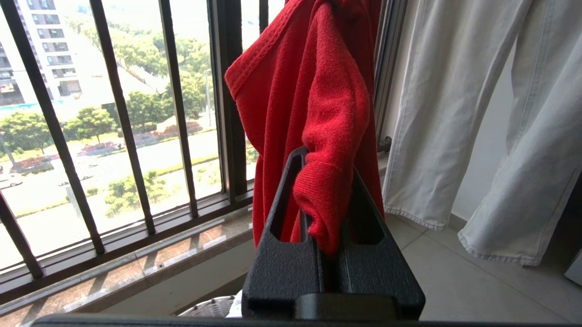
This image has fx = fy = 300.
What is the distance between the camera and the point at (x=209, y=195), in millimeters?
approx. 999 millimeters
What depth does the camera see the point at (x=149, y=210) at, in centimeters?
approx. 82.1 centimeters
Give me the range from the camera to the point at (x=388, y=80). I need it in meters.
approx. 1.219 meters
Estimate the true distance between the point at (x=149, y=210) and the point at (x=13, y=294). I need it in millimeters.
approx. 333 millimeters
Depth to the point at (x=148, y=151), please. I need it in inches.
approx. 32.1 inches
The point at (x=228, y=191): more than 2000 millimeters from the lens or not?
no
